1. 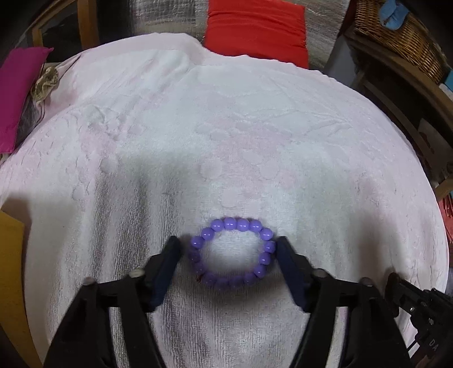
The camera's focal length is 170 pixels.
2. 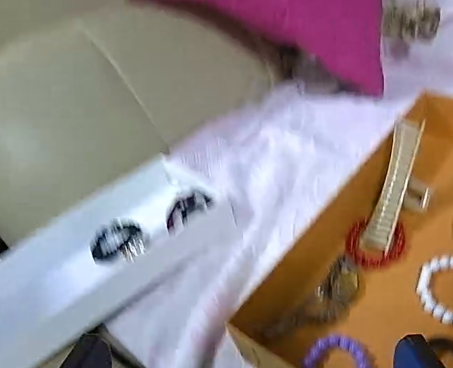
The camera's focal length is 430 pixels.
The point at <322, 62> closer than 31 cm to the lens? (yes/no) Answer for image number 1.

no

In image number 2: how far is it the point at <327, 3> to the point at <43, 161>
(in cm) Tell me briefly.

My estimate is 45.0 cm.

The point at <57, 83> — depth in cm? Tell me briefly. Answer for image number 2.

The camera is 51.3 cm from the point at <57, 83>.

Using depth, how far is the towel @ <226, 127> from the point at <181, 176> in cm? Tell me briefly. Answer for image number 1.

Estimated: 7.8 cm.

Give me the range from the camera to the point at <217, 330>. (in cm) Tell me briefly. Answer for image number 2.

Looks like 36.6 cm.

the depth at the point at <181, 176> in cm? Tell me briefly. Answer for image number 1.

I'd say 14.4 cm.

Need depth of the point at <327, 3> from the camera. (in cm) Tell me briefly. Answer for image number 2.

It's roughly 57.2 cm from the lens.

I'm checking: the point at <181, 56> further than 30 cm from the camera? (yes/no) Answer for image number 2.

yes

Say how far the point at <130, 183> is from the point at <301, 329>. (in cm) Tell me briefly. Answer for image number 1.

I'd say 18.3 cm.

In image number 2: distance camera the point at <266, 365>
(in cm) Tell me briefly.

The camera is 29.7 cm from the point at <266, 365>.

